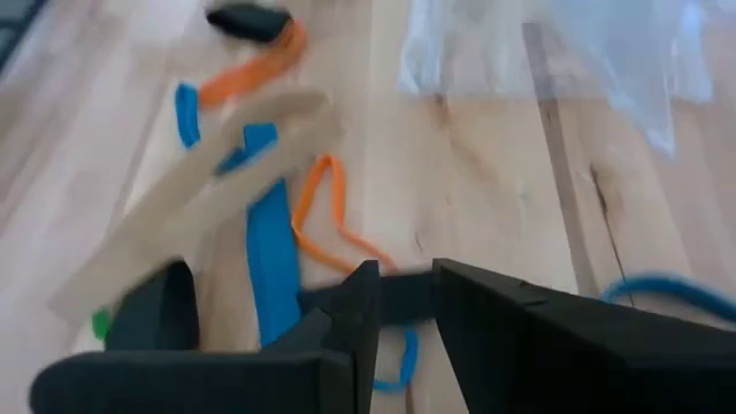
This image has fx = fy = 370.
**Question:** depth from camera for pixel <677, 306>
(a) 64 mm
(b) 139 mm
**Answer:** (b)

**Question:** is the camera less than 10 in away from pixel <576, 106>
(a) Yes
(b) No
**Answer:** (a)

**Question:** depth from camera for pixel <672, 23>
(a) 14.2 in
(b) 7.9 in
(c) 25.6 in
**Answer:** (b)

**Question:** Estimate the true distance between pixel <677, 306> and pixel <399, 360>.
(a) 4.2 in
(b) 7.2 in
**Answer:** (a)

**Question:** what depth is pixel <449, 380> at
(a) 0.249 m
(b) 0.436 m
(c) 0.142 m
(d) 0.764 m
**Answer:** (c)

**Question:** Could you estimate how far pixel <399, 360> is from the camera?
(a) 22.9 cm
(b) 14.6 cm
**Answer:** (b)

